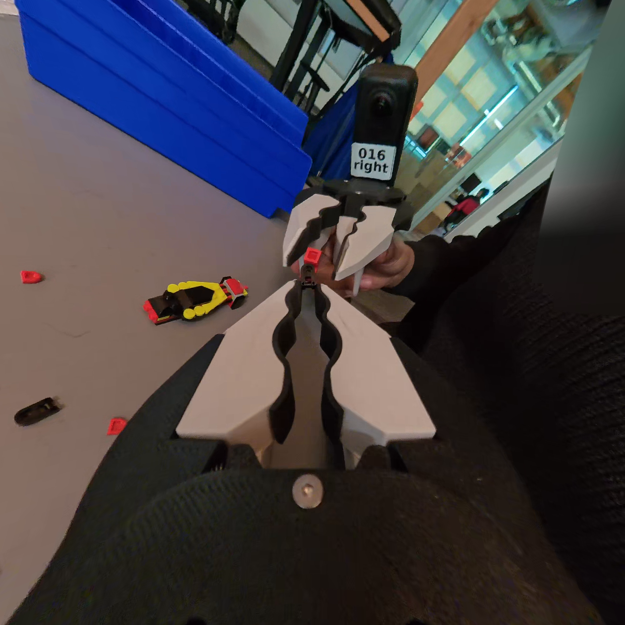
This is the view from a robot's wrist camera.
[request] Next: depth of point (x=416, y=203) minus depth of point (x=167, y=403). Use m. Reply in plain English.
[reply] About 4.069 m.
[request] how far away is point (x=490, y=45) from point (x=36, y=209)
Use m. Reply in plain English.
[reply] ~6.674 m
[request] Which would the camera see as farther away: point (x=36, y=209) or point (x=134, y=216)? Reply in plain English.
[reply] The more distant is point (x=134, y=216).
